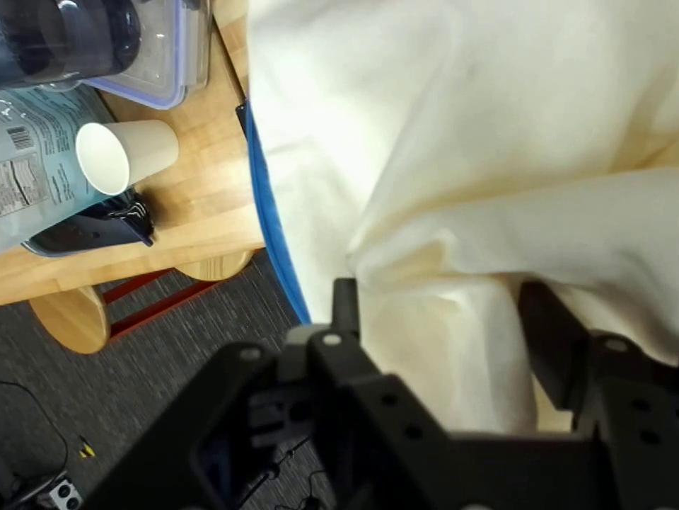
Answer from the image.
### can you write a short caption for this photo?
a black robot gripper reaches into cream fabric with a blue edge on a cluttered wooden table.

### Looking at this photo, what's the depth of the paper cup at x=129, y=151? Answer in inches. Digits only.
22.9

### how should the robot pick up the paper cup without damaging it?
grip it gently so it doesn't crush

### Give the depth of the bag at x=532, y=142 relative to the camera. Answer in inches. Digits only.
6.6

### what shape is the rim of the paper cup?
round, like a circle

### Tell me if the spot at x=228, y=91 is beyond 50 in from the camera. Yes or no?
No.

